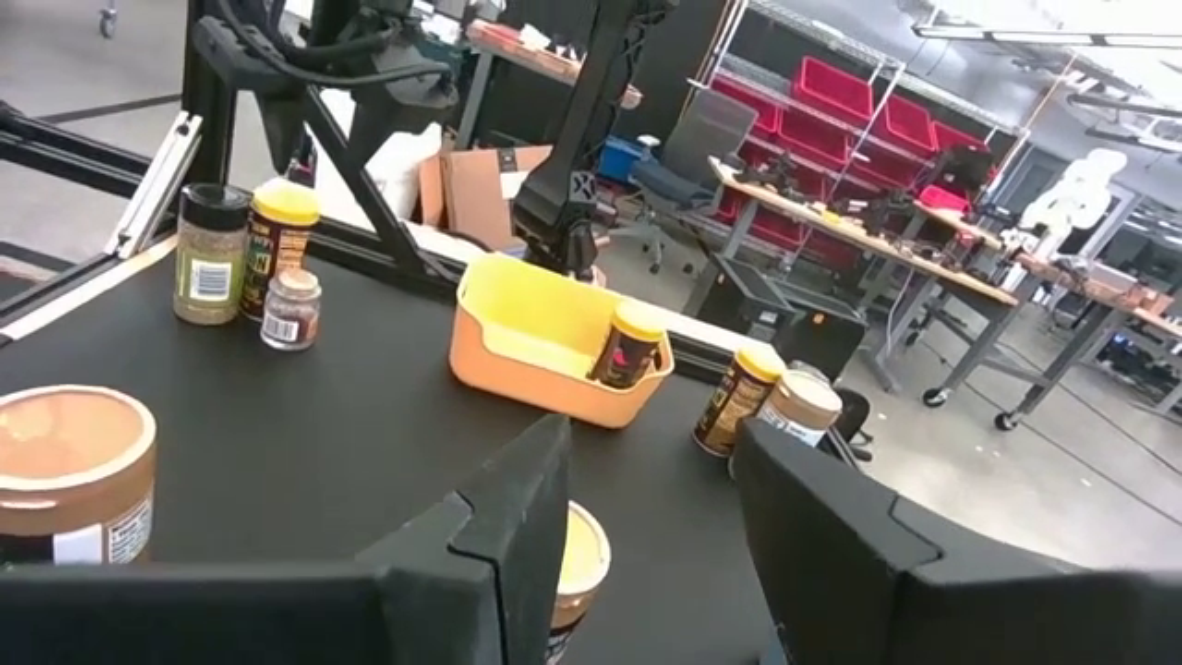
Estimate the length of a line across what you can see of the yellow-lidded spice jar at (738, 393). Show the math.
Actual span ~ 11.6 cm
Endpoints: (704, 447), (769, 348)
Span in the image = sqrt((769 - 704)**2 + (447 - 348)**2) = 118 px
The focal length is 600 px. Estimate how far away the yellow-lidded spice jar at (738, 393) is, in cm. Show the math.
Distance from the camera = focal length * actual span / span in the image = 600 * 11.6 / 118 = 59.0 cm
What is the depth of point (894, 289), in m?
4.291
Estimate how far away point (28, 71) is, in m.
2.750
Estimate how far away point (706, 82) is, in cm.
417.6
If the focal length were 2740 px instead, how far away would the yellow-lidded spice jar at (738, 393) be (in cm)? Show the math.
Distance from the camera = focal length * actual span / span in the image = 2740 * 11.6 / 118 = 269.4 cm
